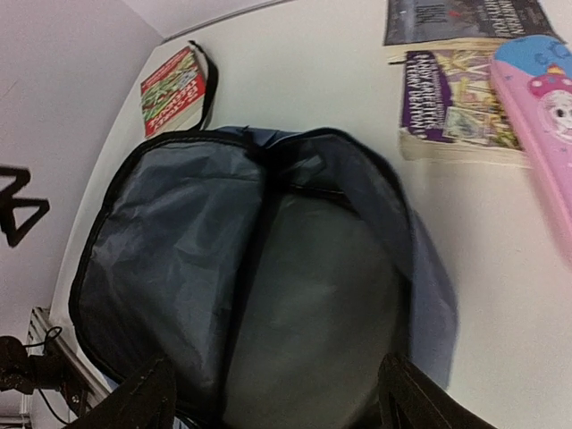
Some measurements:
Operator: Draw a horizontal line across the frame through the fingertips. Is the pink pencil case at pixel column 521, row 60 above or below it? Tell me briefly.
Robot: In the frame, the pink pencil case at pixel column 521, row 60 is above the fingertips.
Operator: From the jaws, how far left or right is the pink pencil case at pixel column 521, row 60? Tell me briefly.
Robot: 20.0 cm right, approximately.
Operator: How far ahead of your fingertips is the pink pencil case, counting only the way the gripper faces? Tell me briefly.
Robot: 15.6 cm forward.
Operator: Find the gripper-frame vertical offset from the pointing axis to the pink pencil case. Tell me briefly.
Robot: Roughly 12.4 cm up.
